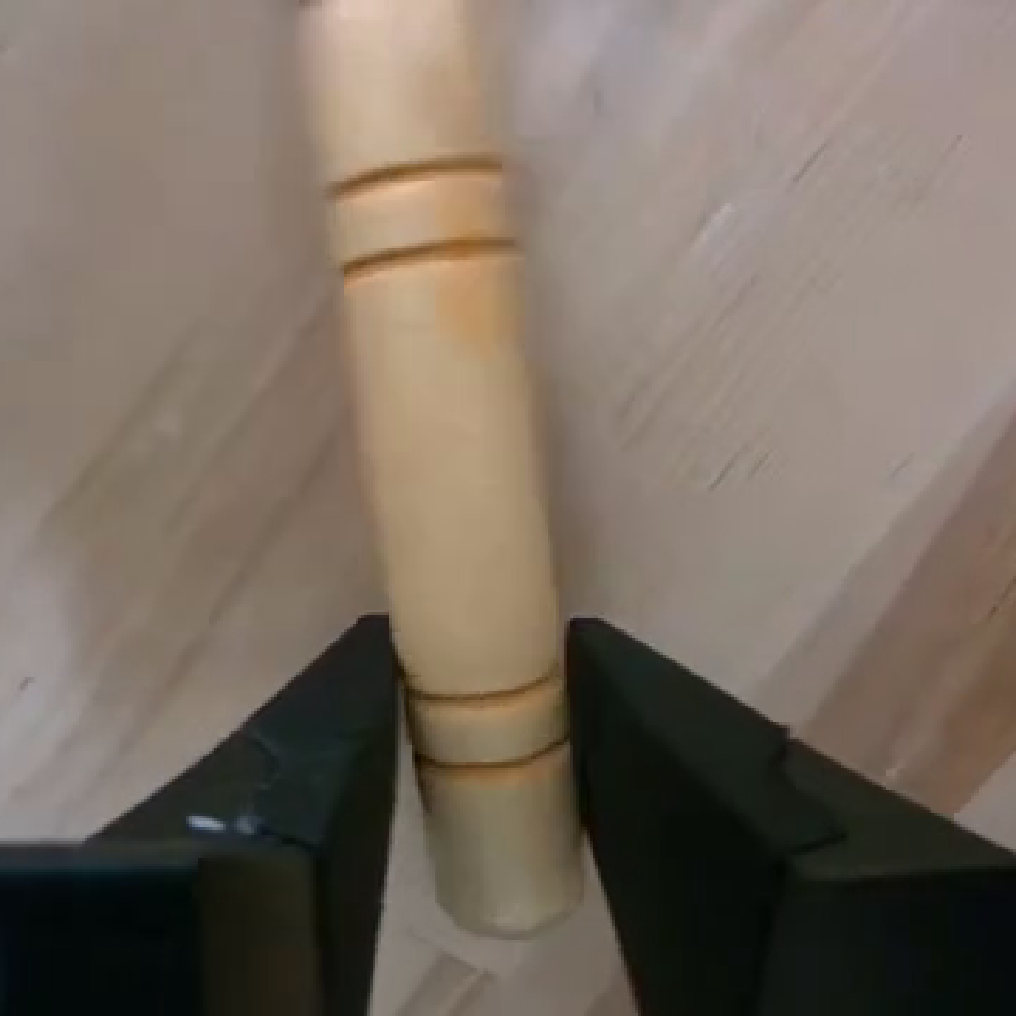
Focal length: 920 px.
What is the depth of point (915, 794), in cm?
13.6
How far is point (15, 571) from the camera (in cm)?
10.1
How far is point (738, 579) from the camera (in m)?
0.119
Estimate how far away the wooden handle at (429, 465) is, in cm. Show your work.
Real span ≈ 1.6 cm
Opposite edges: (368, 475), (535, 450)
Span in pixels = √((535 - 368)² + (475 - 450)²) = 169 px
Depth = focal length · real span / span in pixels = 920 · 1.6 / 169 = 8.7 cm
